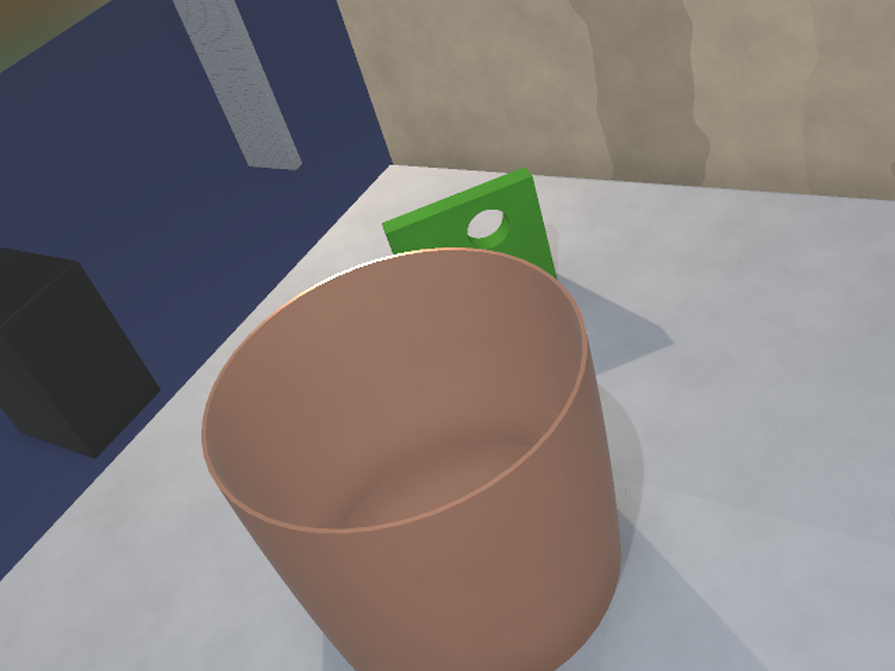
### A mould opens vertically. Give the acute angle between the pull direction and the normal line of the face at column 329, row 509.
86°.

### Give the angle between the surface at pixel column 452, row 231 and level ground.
90°.

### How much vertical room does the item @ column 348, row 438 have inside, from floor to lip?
19.2 cm.

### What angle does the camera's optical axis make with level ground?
39°.

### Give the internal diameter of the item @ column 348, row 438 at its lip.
23.8 cm.

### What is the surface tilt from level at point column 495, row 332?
88°.

